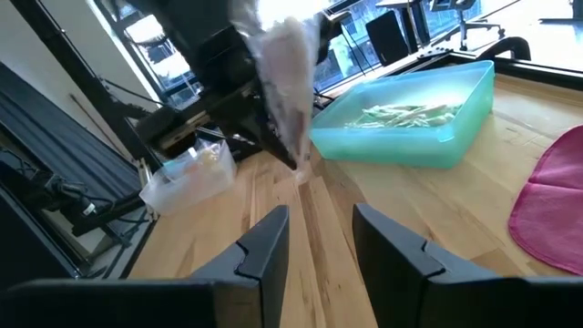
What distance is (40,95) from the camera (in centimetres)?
258.0

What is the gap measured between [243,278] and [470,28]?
4036mm

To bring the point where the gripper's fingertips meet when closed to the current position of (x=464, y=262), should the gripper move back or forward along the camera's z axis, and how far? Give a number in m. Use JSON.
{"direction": "back", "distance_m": 0.046}

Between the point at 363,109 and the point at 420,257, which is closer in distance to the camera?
the point at 420,257

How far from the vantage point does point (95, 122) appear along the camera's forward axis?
310.9 centimetres

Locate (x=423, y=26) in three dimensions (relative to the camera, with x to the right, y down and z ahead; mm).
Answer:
(1402, -1531, 3281)

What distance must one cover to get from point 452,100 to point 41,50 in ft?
12.090

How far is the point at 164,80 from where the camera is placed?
3437mm

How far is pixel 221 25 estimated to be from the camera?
19.9 cm

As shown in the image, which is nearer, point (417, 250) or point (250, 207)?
point (417, 250)

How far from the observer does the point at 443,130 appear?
13.43 inches

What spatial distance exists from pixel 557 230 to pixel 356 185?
0.745 feet

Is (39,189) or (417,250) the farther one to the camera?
(39,189)

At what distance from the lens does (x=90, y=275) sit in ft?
7.852

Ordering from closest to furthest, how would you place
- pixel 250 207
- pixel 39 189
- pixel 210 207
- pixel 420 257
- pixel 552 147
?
pixel 420 257 → pixel 552 147 → pixel 250 207 → pixel 210 207 → pixel 39 189

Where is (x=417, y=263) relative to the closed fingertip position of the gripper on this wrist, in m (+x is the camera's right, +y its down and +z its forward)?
(0.015, 0.003, -0.046)

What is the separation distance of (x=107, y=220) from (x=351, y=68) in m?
3.318

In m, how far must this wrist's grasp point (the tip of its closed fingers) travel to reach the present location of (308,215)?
0.315

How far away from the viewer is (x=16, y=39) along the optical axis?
262.6 cm

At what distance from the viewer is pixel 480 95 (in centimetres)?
39.3

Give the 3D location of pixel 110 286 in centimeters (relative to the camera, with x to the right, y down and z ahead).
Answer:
(-2.2, 1.4, 3.4)

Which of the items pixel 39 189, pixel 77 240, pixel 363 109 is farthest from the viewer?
pixel 77 240

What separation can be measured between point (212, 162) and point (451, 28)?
365.2 cm

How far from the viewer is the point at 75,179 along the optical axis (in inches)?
94.48

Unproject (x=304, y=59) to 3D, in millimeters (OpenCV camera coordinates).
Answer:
(4, -59, 166)

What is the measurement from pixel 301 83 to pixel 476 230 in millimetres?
235

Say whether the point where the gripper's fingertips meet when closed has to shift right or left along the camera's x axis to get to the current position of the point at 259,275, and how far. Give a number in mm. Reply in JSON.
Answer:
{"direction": "left", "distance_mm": 18}
